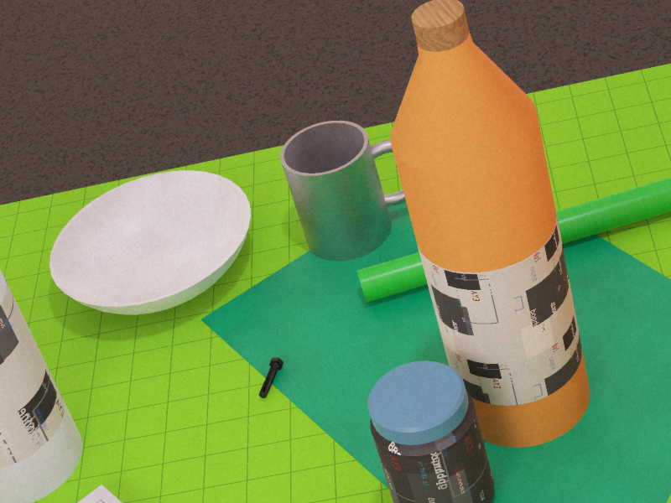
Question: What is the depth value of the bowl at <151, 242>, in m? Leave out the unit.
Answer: 1.31

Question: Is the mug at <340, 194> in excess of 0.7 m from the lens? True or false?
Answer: True.

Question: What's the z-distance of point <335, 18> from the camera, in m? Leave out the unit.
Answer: 2.79

